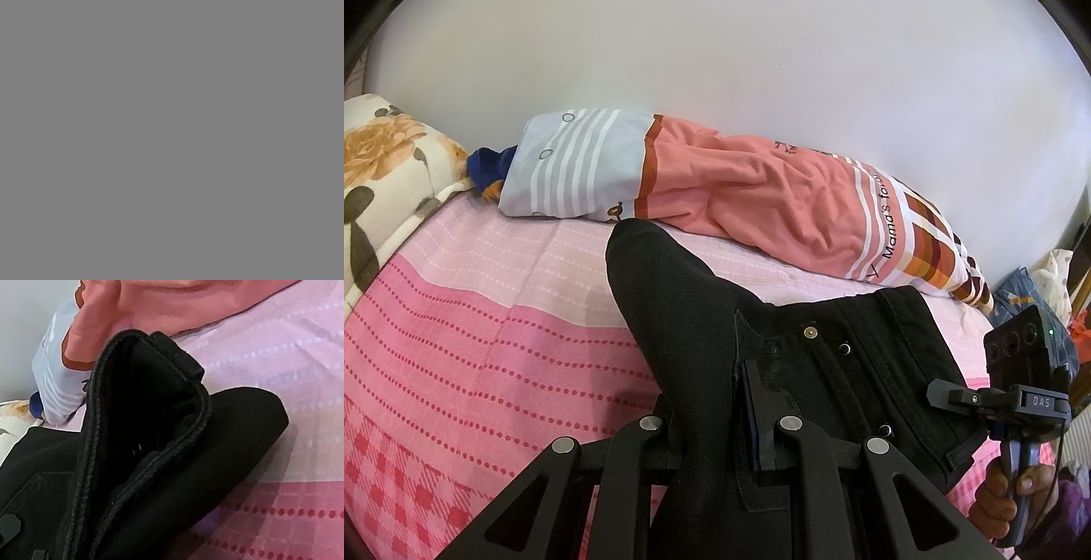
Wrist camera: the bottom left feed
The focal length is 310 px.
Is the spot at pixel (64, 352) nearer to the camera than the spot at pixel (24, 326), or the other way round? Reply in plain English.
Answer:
For the spot at pixel (24, 326) versus the spot at pixel (64, 352), closer to the camera is the spot at pixel (64, 352).
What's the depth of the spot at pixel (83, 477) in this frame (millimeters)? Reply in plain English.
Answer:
The spot at pixel (83, 477) sits 85 mm from the camera.
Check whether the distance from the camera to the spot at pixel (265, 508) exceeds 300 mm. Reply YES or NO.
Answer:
NO
